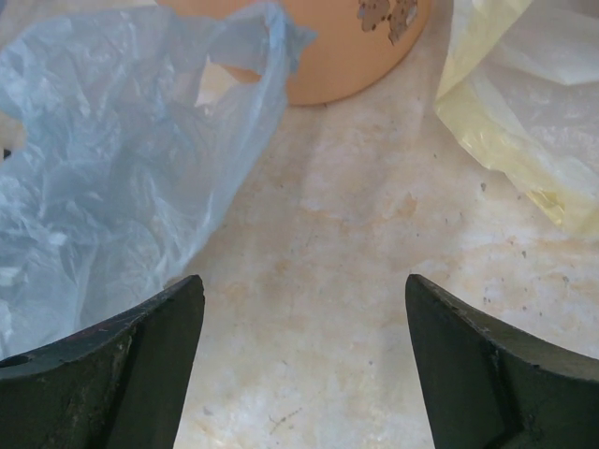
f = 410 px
When you look at this photo, can you tell me which of the two, point x=102, y=51 or point x=474, y=340, is positioned farther away from the camera that took it? Answer: Point x=102, y=51.
please estimate depth for point x=212, y=146
(Unit: cm) Answer: About 21.7cm.
What depth does the camera see point x=79, y=340 at? (Unit: cm) Answer: About 8.8cm.
Depth of point x=411, y=181 from the viewer? (Unit: cm) Answer: About 31.8cm.
Distance of point x=79, y=340 relative to point x=456, y=40? (Unit: cm) Answer: About 23.0cm.
How far is point x=7, y=196 from where the picture was taken? (Unit: cm) Answer: About 19.8cm.
distance from camera to point x=456, y=40? (Unit: cm) Answer: About 22.3cm.
